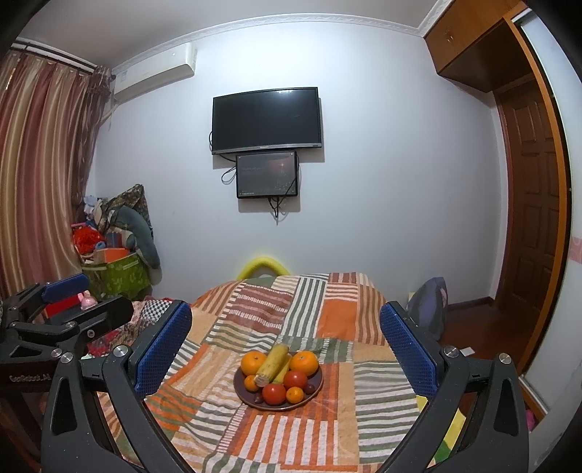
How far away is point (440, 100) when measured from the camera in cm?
118.6

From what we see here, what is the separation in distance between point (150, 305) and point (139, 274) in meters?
0.689

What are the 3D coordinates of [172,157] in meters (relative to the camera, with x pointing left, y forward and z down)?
(0.843, 1.469, -0.628)

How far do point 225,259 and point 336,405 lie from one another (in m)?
1.360

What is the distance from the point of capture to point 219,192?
149.1 cm

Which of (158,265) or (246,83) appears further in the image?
(158,265)

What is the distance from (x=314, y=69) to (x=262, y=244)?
1.329 m

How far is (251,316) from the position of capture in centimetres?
66.0

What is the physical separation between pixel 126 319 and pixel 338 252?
1.460m

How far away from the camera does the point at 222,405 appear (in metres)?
0.346

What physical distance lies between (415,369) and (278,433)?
0.343 m

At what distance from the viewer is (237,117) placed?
4.311 feet

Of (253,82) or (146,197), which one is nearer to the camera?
(253,82)

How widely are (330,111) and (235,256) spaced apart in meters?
1.207

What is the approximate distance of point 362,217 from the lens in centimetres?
143.5

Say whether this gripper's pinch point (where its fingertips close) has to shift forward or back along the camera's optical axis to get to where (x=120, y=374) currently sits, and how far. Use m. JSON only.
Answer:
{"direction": "back", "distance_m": 0.076}

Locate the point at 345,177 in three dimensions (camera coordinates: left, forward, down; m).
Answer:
(-0.400, 1.397, -0.418)

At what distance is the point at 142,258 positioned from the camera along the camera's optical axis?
149.2cm

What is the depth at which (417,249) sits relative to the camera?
56.48 inches

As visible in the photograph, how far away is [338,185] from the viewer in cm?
141.2

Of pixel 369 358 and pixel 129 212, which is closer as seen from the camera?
pixel 369 358

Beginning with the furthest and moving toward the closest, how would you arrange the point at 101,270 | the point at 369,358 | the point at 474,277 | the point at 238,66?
the point at 474,277
the point at 238,66
the point at 101,270
the point at 369,358

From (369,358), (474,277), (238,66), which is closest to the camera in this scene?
(369,358)

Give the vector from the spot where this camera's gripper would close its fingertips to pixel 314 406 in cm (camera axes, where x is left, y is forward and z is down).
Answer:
(-5.5, 20.9, 27.7)

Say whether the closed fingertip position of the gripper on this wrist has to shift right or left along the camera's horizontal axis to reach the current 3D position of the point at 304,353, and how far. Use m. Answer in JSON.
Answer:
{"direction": "right", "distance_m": 0.043}

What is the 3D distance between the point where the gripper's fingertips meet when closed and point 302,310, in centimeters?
59.9

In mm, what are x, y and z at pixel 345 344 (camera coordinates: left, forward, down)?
(-168, 558, 286)
